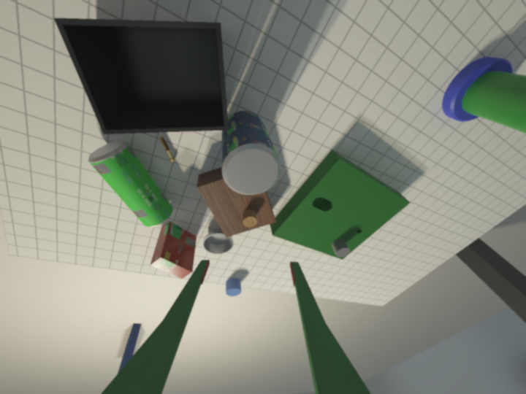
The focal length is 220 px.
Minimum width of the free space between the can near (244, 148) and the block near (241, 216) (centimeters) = 1.2
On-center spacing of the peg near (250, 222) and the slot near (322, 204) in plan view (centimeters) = 13.8
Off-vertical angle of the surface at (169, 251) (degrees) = 0
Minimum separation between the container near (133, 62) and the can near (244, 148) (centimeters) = 0.7
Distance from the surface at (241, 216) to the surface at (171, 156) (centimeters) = 15.0
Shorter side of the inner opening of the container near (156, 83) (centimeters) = 8.9
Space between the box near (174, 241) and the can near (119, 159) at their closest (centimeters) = 3.4
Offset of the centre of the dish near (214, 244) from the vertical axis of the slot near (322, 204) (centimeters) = 22.1
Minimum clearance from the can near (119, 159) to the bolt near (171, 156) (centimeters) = 3.7
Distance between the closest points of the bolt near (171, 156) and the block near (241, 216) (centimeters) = 4.4
